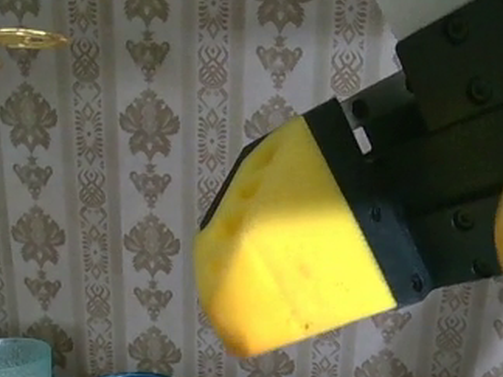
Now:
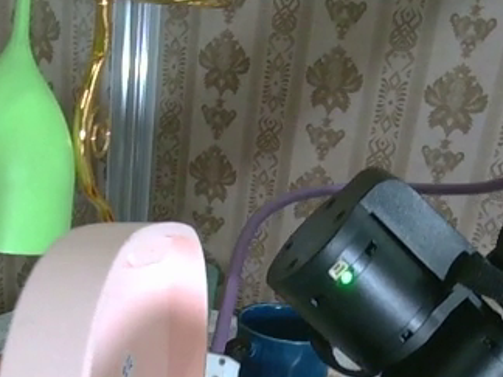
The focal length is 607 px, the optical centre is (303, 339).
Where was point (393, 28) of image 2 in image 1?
[201, 66]
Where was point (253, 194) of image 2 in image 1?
[87, 252]
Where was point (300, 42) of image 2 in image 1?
[107, 89]
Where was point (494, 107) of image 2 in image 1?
hidden
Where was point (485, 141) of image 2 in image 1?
hidden
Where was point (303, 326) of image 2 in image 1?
out of view
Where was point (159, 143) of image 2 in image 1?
out of view
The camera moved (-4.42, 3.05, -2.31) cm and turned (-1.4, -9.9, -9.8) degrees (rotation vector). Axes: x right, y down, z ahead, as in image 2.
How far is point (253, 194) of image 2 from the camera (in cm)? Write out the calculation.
Match in image 1: (87, 252)
Lens distortion: small
With the camera's turn undone = (87, 252) rotated by (1.4, 9.9, 9.8) degrees = (216, 215)
Shift in x = 216 - 253 = -37 px
Pixels from centre = 216 - 303 = -87 px
Depth = (focal length * move right - pixels from centre * move ahead) / shift = (607 * (-4.42) - (-87) * (-2.31)) / (-37) = (-2682.94 - 200.97) / (-37) = -2883.91 / (-37) = 77.9 cm
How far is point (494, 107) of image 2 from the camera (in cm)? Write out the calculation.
Match in image 1: hidden, so can't triangulate
Depth by eye: about 64.7 cm
